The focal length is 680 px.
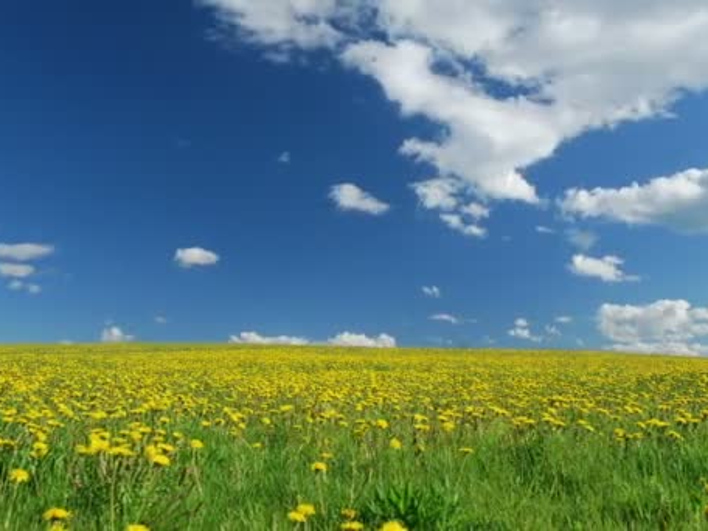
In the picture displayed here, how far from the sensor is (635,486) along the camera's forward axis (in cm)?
570

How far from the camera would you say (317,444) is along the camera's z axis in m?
7.53

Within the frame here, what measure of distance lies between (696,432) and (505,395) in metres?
5.73

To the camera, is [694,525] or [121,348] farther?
[121,348]

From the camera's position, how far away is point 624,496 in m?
5.40

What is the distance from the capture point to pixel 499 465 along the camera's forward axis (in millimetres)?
6750

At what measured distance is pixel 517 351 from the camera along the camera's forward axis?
54.2 m

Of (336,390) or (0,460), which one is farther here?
(336,390)

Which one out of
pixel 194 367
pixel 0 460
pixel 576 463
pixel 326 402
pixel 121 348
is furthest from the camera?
pixel 121 348

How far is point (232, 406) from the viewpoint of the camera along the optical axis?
12.0 m

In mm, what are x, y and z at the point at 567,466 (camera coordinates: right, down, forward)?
(2076, 1957, 6552)

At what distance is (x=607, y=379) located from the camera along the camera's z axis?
21992mm

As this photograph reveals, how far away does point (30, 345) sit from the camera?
56973 millimetres

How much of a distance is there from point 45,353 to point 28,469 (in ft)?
125

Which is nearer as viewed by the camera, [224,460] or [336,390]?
[224,460]

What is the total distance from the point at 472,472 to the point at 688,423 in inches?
170

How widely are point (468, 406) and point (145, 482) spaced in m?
7.44

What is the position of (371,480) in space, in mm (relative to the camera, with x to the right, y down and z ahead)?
(148, 1773, 5576)

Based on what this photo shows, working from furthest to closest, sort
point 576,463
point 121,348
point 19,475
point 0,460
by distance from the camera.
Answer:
point 121,348 → point 576,463 → point 0,460 → point 19,475

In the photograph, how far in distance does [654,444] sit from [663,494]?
232 cm

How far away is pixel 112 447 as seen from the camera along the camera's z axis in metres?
4.96

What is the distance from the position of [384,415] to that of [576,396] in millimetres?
5828

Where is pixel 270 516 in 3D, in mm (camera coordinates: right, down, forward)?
(-583, 1764, 4771)
